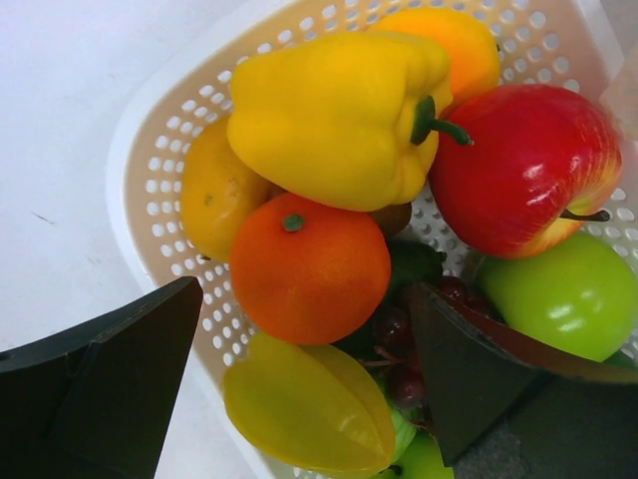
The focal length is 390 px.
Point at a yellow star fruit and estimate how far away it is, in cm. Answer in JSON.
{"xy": [309, 414], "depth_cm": 16.5}
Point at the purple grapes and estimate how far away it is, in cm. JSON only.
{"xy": [399, 338], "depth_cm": 19.9}
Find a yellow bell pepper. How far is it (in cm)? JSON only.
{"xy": [330, 110], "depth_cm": 13.6}
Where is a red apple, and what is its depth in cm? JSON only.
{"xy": [523, 166], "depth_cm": 15.4}
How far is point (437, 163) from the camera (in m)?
0.183
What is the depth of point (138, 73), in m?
0.257
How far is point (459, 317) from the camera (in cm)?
10.4
